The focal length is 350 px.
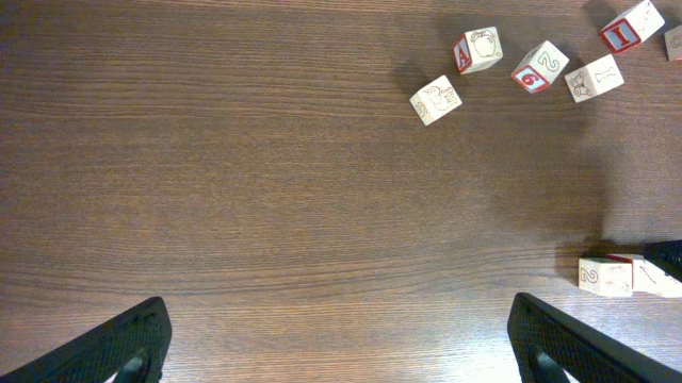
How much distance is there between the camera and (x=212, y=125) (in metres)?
0.321

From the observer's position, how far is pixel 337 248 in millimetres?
327

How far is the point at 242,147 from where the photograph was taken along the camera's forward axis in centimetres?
32.3

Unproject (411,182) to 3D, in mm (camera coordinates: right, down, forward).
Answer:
(67, -10, 335)

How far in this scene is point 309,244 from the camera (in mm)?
325

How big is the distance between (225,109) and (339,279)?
0.192 meters

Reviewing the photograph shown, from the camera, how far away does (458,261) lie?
1.104 feet

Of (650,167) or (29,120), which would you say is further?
(650,167)

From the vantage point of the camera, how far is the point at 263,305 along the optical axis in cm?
31.9

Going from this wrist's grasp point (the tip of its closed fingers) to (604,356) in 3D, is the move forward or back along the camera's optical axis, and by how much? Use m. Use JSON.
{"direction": "back", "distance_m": 0.031}

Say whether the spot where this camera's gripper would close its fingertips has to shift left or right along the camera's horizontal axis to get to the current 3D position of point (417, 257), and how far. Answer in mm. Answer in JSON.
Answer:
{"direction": "right", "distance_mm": 73}

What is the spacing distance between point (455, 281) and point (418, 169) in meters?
0.115

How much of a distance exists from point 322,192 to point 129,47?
22.3cm

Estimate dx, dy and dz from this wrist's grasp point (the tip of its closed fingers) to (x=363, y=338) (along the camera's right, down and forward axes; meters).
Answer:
(0.022, 0.105, 0.231)

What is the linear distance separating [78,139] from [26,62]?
8.3cm

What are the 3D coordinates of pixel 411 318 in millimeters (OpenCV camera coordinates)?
(67, 121, 331)

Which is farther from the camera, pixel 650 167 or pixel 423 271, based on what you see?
pixel 650 167

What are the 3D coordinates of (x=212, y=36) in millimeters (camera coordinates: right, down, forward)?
(-122, -147, 324)

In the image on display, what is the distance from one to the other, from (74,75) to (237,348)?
29.1 cm

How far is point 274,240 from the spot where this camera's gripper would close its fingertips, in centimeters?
23.6

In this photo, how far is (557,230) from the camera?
1.137ft

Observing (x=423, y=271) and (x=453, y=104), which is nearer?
(x=453, y=104)

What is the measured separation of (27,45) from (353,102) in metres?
0.299

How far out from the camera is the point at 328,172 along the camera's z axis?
329 millimetres

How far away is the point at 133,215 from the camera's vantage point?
31.2 cm
